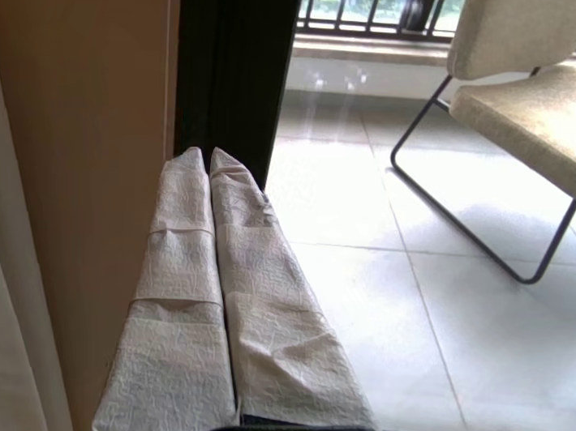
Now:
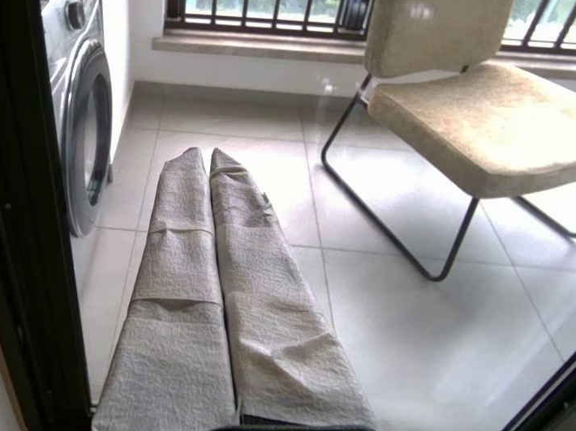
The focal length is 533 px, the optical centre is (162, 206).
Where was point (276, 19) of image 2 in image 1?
[339, 20]
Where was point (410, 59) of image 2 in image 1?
[493, 61]
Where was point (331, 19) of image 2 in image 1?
[395, 19]
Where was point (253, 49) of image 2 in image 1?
[315, 50]
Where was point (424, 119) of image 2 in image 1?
[519, 122]
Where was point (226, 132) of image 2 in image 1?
[291, 134]
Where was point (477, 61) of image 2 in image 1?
[554, 62]
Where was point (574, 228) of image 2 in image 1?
out of view
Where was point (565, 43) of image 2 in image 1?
out of view
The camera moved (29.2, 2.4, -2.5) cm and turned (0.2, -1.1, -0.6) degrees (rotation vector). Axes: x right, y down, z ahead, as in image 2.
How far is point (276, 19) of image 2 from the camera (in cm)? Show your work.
Match in image 1: (339, 20)
Lens distortion: small
With the camera's turn undone = (339, 20) rotated by (-0.2, 1.1, 0.6) degrees = (352, 23)
Parallax in x = 352 − 276 = 76 px
Pixels from centre = 352 − 162 = 190 px
Depth = (focal length × move right − pixels from centre × move ahead) / parallax = (533 × 29.2 − 190 × (-2.5)) / 76 = (15563.6 − (-475)) / 76 = 16038.6 / 76 = 211.0 cm
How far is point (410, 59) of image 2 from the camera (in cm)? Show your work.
Match in image 1: (493, 61)
Lens distortion: small
With the camera's turn undone = (493, 61) rotated by (-0.2, 1.1, 0.6) degrees = (509, 65)
Parallax in x = 509 − 410 = 99 px
Pixels from centre = 509 − 162 = 347 px
Depth = (focal length × move right − pixels from centre × move ahead) / parallax = (533 × 29.2 − 347 × (-2.5)) / 99 = (15563.6 − (-867.5)) / 99 = 16431.1 / 99 = 166.0 cm
